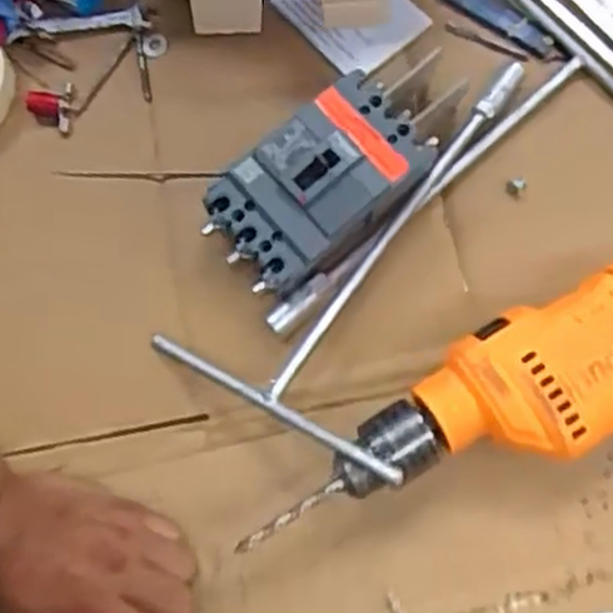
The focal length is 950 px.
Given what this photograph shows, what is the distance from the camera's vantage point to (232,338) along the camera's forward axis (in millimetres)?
607

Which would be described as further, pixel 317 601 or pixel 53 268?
pixel 53 268

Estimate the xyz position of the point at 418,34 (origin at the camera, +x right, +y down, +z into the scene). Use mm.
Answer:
(79, -191, 649)

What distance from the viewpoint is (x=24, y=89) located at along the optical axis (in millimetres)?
632

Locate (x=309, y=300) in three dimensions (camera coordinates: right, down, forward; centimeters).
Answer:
(0.2, -0.4, 59.9)

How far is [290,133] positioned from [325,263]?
0.288 feet

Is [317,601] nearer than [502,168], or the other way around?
[317,601]

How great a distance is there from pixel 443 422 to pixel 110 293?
231 mm

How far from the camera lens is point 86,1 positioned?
65.3 cm

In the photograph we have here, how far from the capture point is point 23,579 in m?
0.53

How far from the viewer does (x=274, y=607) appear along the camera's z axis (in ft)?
1.86

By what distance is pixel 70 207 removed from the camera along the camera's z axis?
0.63 m

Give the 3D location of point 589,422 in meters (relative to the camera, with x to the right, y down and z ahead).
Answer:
(0.157, 0.063, 0.537)

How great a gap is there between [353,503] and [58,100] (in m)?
0.33

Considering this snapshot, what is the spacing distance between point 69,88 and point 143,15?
0.238 feet

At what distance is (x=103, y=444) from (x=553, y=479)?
27.1 cm

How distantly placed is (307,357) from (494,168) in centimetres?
17.9

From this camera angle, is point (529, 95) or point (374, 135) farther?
point (529, 95)

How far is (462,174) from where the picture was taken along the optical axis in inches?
24.45

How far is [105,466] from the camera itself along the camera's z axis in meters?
0.59

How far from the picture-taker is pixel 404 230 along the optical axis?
61.6 centimetres
